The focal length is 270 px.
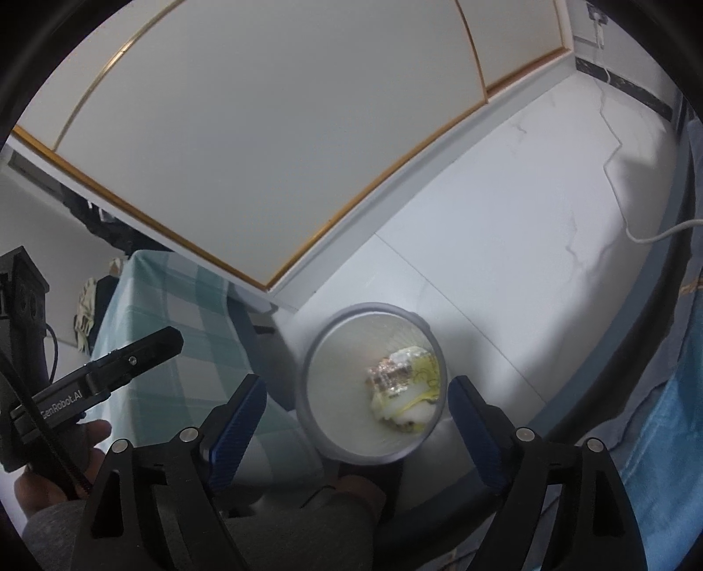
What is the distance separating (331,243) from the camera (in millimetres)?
612

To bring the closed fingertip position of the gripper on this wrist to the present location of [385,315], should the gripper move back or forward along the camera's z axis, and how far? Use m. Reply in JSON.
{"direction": "forward", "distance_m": 0.212}

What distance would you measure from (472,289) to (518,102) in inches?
26.09

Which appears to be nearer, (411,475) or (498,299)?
(411,475)

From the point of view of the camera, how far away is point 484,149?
1.977 feet

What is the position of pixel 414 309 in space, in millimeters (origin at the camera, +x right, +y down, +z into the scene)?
(115, 10, 558)

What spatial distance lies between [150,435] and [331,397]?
0.879ft

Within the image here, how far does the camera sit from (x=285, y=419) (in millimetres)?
369

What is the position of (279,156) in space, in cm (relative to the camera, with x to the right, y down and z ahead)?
(-13.6, -25.4, 40.2)

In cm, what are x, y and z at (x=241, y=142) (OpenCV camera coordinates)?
(-18.5, -25.8, 34.5)

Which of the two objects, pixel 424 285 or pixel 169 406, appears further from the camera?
pixel 424 285

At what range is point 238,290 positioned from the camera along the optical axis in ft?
1.946

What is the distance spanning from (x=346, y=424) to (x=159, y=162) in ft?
1.638

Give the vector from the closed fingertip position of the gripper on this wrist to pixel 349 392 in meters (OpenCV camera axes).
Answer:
(-0.018, 0.114, 0.324)

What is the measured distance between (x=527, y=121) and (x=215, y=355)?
1.002m

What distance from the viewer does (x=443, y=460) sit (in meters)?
0.419

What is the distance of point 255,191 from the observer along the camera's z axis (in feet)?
1.391

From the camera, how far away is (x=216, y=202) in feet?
1.290

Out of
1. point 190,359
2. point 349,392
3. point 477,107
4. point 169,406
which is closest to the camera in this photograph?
point 169,406

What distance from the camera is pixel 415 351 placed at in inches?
18.61

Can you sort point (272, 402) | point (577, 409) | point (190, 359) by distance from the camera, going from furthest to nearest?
point (272, 402) > point (190, 359) > point (577, 409)

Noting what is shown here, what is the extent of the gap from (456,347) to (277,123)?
0.511 m

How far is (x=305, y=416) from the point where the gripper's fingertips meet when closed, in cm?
24.5

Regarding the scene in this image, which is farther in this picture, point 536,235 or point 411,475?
point 536,235

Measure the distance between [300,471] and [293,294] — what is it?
0.436m

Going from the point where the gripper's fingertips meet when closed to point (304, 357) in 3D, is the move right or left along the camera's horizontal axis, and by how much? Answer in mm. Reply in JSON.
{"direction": "left", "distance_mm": 76}

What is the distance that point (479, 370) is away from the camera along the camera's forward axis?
45.8cm
